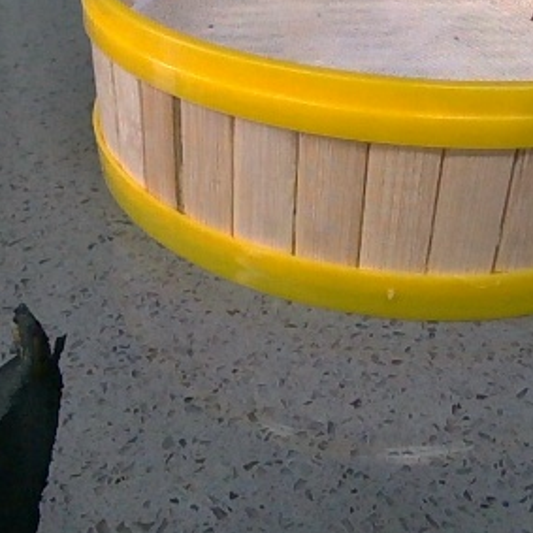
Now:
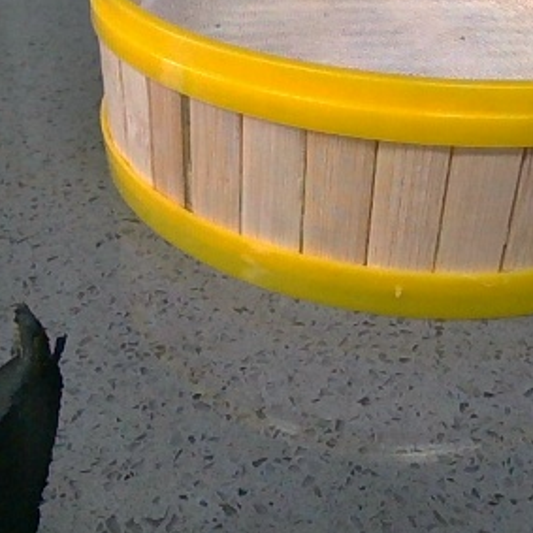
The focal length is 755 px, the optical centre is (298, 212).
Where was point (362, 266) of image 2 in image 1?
[355, 268]
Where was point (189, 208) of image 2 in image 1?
[181, 210]
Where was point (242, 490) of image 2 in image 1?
[232, 494]
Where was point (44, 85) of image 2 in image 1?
[37, 87]
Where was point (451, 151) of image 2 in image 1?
[442, 153]
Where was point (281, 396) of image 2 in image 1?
[273, 398]
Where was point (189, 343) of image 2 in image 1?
[181, 346]
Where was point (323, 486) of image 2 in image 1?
[314, 489]
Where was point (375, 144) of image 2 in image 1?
[367, 145]
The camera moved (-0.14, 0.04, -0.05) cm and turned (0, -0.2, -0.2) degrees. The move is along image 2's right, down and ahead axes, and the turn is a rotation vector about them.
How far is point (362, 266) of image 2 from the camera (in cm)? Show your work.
Match in image 1: (355, 268)
Lens distortion: small
With the camera's turn undone = (355, 268) rotated by (0, 0.2, 0.2) degrees = (357, 268)
Shift in x = 357 - 362 = -5 px, too small to triangulate
Estimated depth ≈ 19.5 cm
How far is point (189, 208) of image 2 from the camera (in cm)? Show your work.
Match in image 1: (181, 210)
Lens distortion: small
With the camera's turn undone = (181, 210) rotated by (0, 0.2, 0.2) degrees = (184, 210)
Shift in x = 184 - 189 = -5 px, too small to triangulate
Estimated depth ≈ 21.2 cm
